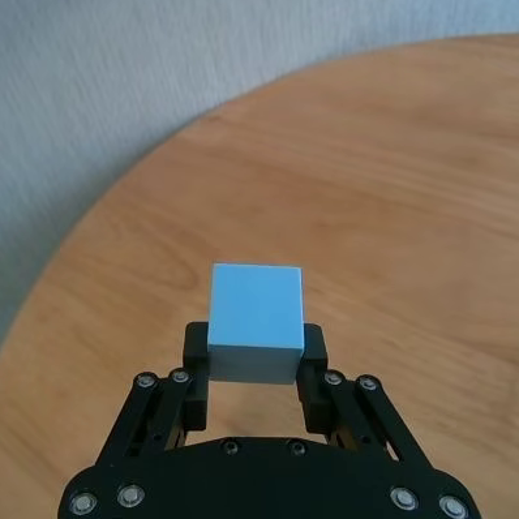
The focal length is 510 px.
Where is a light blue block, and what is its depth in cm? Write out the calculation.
Pixel: (257, 333)
Edges: (254, 381), (258, 265)
Span in pixels = √((258 - 254)² + (381 - 265)²) = 116 px
True span ≈ 3.7 cm
Distance = focal length · true span / span in pixels = 510 · 3.7 / 116 = 16.3 cm
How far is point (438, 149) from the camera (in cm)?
34.2
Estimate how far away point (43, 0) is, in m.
0.321
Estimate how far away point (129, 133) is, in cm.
40.7
